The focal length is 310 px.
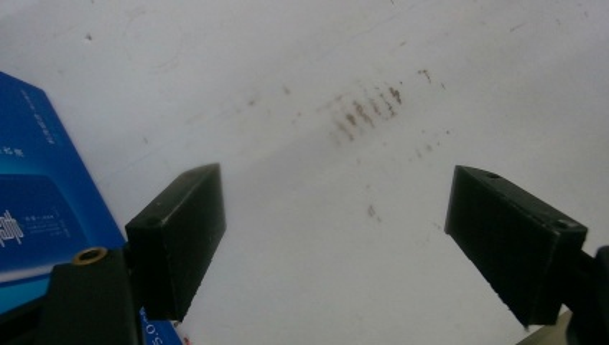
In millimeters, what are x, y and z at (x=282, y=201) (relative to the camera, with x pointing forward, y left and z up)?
(262, 19, -24)

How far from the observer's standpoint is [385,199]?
266 millimetres

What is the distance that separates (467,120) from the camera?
0.896ft

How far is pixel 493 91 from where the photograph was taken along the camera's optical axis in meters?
0.276

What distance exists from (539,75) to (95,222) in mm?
389

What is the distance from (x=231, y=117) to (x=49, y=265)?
157 millimetres

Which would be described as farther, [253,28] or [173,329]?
[253,28]

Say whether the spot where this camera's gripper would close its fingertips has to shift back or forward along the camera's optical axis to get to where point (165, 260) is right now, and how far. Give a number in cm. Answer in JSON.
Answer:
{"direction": "back", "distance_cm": 4.4}

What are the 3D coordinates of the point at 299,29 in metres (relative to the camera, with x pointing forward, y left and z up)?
(0.271, 0.005, 0.125)

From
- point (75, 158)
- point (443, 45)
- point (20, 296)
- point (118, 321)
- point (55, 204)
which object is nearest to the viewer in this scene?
point (118, 321)

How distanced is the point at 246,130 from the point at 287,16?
0.349 feet

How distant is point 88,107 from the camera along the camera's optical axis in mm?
259

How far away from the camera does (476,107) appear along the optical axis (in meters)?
0.274

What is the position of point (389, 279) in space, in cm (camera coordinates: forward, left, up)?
(26.2, -7.2, -9.0)

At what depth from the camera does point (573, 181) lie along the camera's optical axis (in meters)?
0.274

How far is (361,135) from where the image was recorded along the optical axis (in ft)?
0.879

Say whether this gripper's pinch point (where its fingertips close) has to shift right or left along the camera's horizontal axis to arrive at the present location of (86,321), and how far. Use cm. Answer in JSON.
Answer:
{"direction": "left", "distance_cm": 4.5}

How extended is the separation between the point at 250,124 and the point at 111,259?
207 mm

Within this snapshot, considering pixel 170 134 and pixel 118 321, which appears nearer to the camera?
pixel 118 321

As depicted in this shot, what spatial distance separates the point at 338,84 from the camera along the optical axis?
26.9 cm

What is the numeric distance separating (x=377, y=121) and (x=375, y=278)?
0.436 ft

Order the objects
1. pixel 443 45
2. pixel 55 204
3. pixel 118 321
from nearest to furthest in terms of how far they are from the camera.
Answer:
pixel 118 321 < pixel 55 204 < pixel 443 45

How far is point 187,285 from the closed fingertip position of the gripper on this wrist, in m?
0.057

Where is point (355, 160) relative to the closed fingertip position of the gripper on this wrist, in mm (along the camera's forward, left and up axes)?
(153, -34, 18)

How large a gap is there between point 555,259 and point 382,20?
0.260m

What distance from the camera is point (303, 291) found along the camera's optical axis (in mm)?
258
